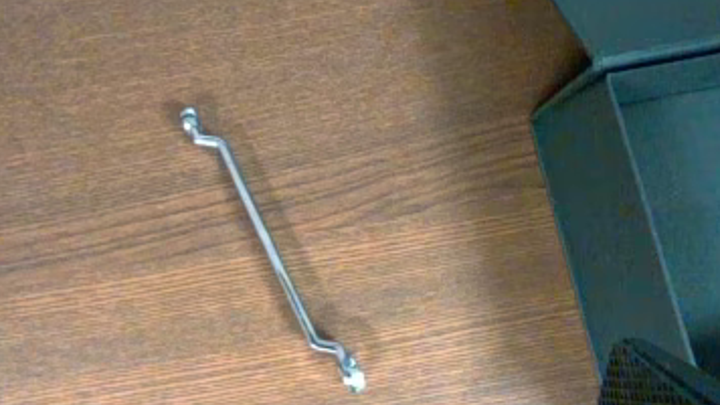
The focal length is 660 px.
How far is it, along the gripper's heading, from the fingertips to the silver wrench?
Roughly 6.7in.
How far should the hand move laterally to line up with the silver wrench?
Probably 0.6in to the right.
